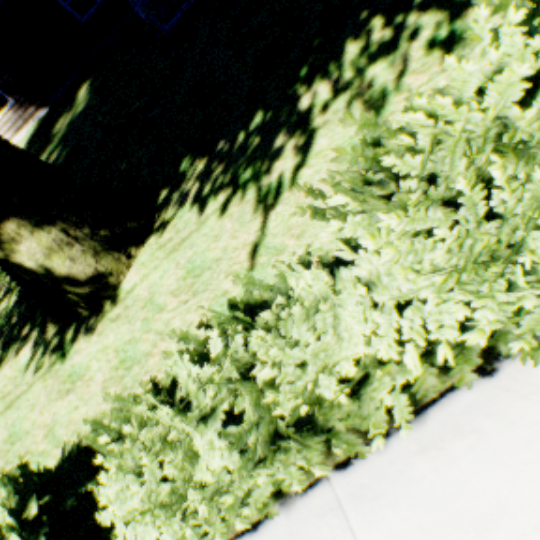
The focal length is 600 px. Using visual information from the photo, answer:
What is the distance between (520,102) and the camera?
4.17 metres

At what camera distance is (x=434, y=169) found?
14.8ft

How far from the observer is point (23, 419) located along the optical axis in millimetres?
8924

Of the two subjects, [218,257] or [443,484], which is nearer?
[443,484]

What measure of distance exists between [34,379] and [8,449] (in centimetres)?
118

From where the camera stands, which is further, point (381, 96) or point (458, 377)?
point (381, 96)

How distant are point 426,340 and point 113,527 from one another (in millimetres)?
3540

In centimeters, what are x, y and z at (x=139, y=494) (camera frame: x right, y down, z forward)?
(-114, 191, 506)

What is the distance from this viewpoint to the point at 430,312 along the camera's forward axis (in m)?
4.33

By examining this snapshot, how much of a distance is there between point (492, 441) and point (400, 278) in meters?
1.20

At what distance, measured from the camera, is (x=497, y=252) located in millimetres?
4247

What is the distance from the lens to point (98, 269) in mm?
8984

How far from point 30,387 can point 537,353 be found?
7808 mm

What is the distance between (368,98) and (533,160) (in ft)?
11.9

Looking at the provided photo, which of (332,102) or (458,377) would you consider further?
(332,102)

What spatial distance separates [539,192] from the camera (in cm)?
420

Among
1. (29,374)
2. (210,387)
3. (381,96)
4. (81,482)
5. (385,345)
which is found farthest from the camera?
(29,374)

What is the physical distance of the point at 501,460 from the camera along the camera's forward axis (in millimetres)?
4083

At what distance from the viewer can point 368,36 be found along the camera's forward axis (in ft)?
27.3

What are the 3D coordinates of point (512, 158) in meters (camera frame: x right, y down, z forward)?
(1.46, -0.70, 3.99)

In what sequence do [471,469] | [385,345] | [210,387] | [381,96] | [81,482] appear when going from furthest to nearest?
[381,96] → [81,482] → [210,387] → [385,345] → [471,469]

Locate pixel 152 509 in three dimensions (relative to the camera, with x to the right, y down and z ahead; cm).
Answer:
(-104, 207, 514)

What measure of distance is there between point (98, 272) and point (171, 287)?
5.17ft
